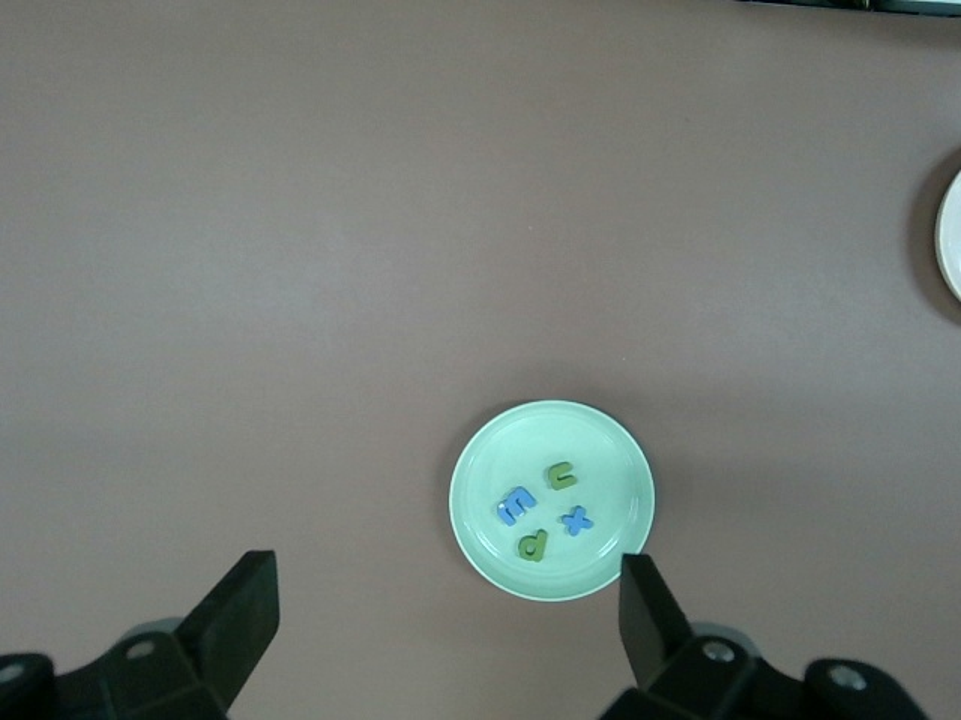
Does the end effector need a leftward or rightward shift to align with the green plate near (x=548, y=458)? The green plate is positioned to the gripper's right.
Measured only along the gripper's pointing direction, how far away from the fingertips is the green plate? Along the tool axis, the green plate sits beyond the tool tip by 41.8 centimetres.
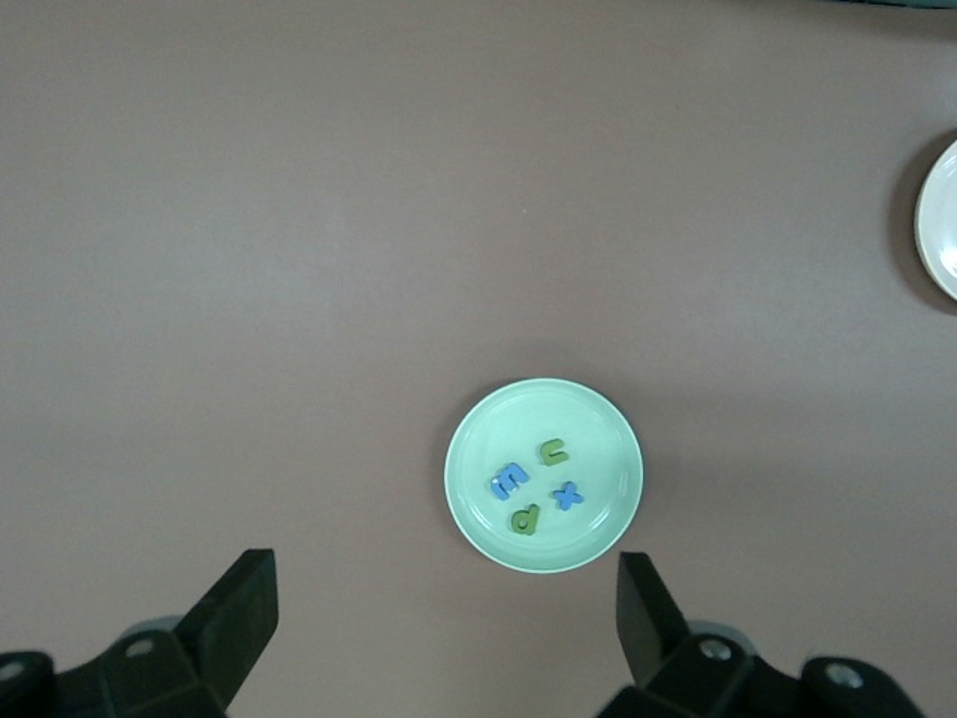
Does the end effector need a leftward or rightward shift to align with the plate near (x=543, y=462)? The plate near (x=543, y=462) is positioned to the gripper's right.
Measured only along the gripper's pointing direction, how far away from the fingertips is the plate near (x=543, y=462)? Along the tool axis, the plate near (x=543, y=462) sits beyond the tool tip by 43.4 centimetres.
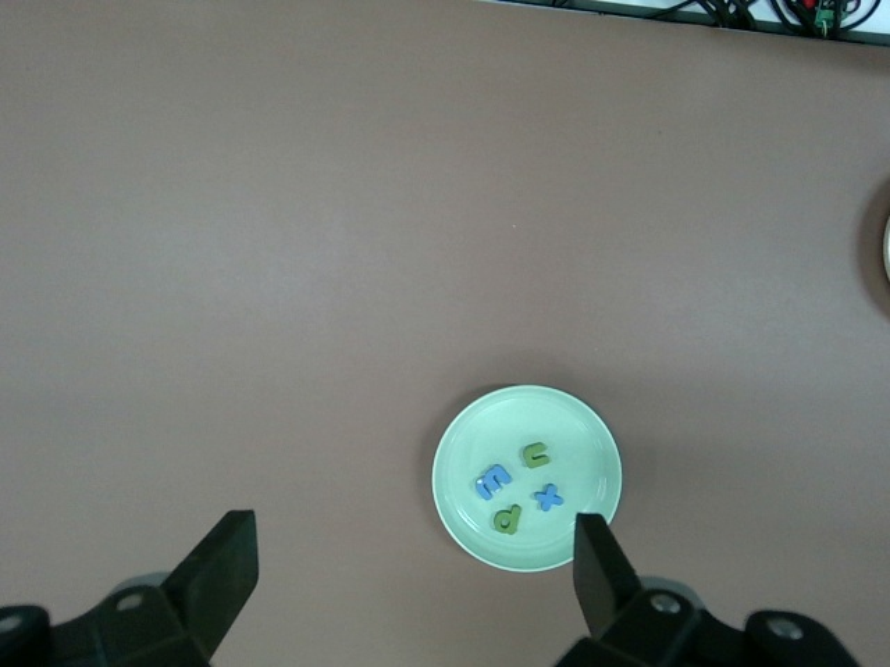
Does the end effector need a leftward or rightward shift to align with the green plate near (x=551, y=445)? The green plate is positioned to the gripper's right.
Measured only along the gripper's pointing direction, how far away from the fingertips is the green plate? Along the tool axis, the green plate sits beyond the tool tip by 41.9 centimetres.
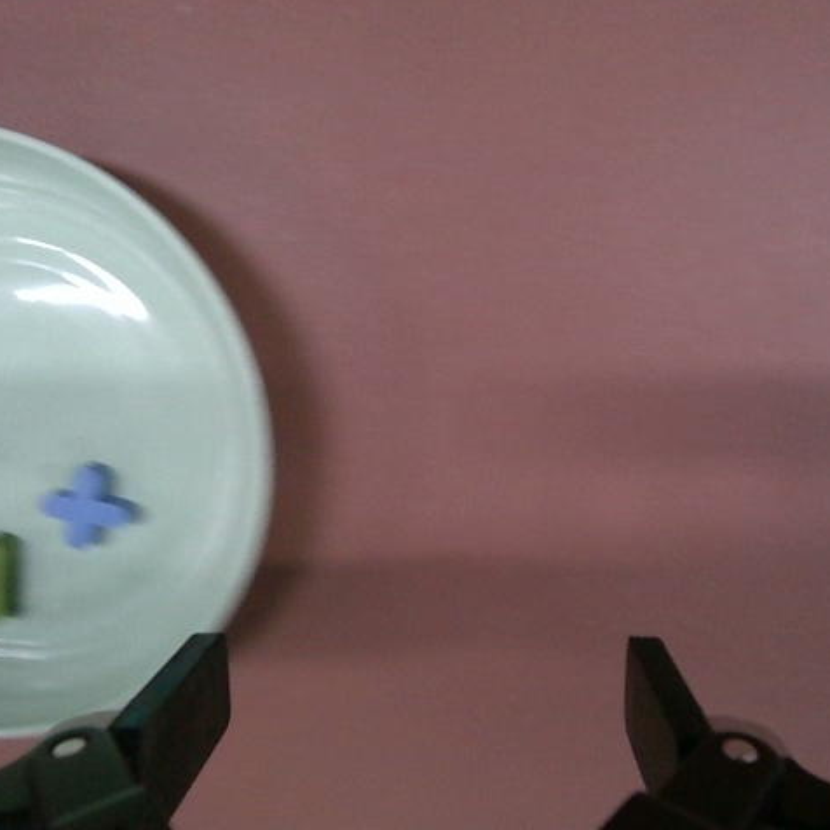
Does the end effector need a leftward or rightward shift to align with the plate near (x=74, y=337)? The plate is positioned to the gripper's left.
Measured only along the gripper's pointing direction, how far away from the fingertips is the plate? Along the tool axis, the plate sits beyond the tool tip by 7.2 centimetres.
